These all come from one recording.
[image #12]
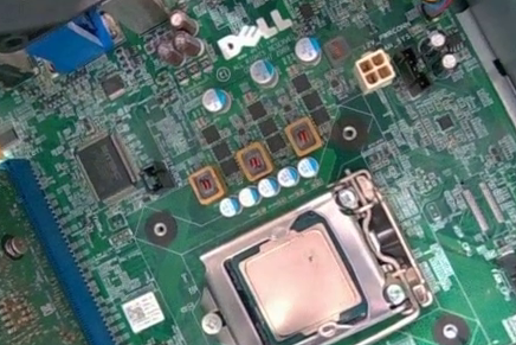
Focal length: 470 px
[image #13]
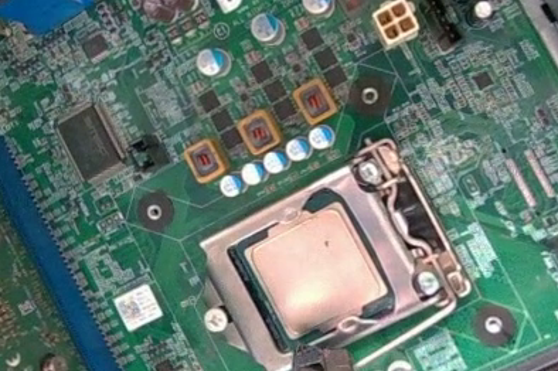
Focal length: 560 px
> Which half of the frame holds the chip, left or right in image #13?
Left
